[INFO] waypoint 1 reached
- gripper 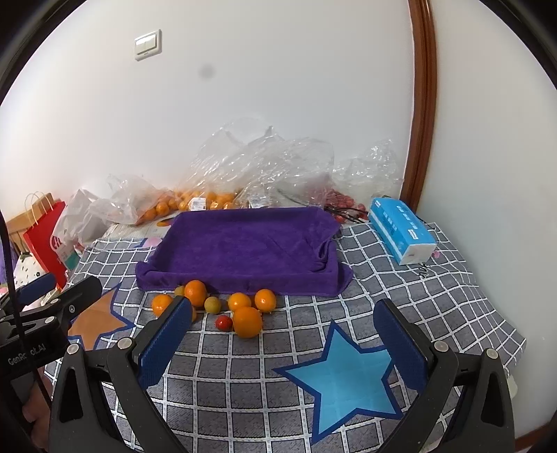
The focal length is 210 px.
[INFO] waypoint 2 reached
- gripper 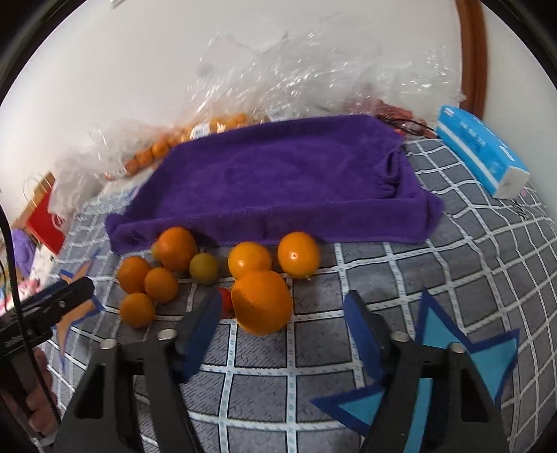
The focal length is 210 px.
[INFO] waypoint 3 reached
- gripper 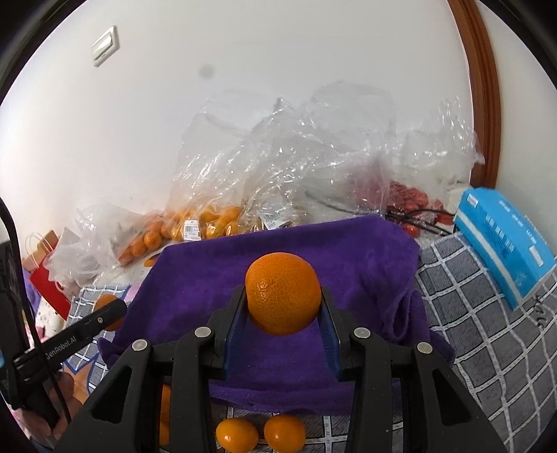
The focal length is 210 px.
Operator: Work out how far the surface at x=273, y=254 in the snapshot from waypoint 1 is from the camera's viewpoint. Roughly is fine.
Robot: Around 40 centimeters.
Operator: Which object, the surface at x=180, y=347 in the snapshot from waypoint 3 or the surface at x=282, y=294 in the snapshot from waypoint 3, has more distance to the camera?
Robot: The surface at x=282, y=294 in the snapshot from waypoint 3.
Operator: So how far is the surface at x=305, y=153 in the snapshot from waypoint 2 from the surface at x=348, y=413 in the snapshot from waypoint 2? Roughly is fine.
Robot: Around 28 centimeters.
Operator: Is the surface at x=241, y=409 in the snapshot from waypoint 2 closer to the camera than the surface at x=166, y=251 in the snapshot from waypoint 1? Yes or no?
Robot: Yes.
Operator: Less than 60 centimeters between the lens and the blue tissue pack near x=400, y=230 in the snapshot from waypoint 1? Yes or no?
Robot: Yes.
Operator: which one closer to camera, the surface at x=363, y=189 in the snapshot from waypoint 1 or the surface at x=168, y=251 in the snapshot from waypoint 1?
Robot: The surface at x=168, y=251 in the snapshot from waypoint 1.
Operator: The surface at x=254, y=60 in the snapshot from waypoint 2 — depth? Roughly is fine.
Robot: Around 30 centimeters.
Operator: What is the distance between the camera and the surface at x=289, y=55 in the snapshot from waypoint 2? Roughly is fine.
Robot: Around 26 centimeters.
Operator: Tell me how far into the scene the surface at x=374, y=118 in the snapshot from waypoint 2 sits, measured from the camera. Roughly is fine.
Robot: Around 26 centimeters.
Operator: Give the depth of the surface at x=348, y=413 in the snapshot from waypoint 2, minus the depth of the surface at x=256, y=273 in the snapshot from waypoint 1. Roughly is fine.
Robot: -27 centimeters.
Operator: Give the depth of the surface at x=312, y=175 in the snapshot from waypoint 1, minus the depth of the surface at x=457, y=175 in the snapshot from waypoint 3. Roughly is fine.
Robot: 15 centimeters.
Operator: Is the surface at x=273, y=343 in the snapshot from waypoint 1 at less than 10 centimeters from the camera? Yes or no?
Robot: No.
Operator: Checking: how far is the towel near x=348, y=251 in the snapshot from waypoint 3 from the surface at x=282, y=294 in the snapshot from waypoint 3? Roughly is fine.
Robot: Around 18 centimeters.
